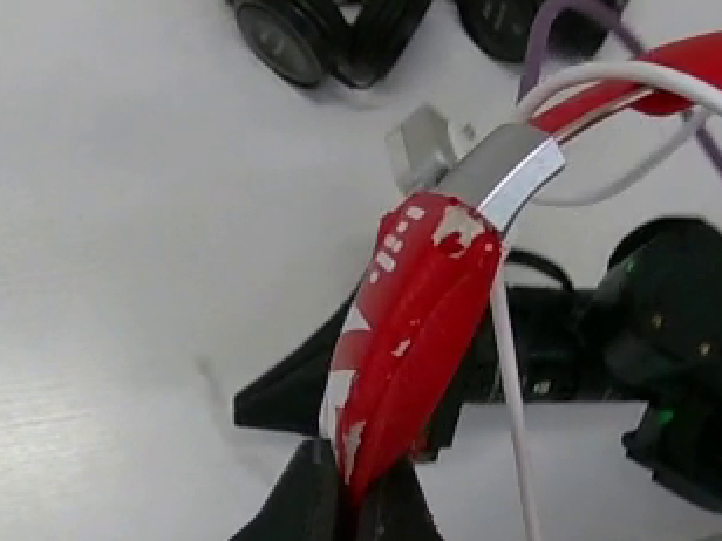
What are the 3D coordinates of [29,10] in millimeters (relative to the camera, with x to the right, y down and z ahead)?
(-188, -146, 545)

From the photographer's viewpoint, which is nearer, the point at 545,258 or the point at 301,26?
the point at 301,26

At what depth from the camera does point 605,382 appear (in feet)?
1.377

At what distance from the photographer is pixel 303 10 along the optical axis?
0.524 m

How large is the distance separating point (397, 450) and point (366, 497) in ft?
0.036

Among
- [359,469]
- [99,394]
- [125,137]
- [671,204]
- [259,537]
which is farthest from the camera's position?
[671,204]

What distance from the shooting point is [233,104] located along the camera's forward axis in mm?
565

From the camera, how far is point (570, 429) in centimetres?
57.7

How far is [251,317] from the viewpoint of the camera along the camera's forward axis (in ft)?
1.762

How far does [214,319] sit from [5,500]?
147 mm

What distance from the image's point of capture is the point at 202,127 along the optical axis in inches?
21.91

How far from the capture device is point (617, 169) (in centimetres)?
63.1

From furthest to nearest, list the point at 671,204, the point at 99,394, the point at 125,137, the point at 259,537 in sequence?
the point at 671,204, the point at 125,137, the point at 99,394, the point at 259,537

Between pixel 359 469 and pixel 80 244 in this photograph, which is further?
pixel 80 244

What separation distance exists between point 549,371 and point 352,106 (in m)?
0.244

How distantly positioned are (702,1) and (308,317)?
38.7 centimetres

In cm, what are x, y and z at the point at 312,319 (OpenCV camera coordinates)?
(-2.8, 3.0, 54.7)

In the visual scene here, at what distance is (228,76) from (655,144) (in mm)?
295

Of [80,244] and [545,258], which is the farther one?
[545,258]

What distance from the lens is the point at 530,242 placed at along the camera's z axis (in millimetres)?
601

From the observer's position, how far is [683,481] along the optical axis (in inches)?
16.39

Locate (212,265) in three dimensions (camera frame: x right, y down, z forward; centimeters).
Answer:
(-8.5, -0.2, 53.8)

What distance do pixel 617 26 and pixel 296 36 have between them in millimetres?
220
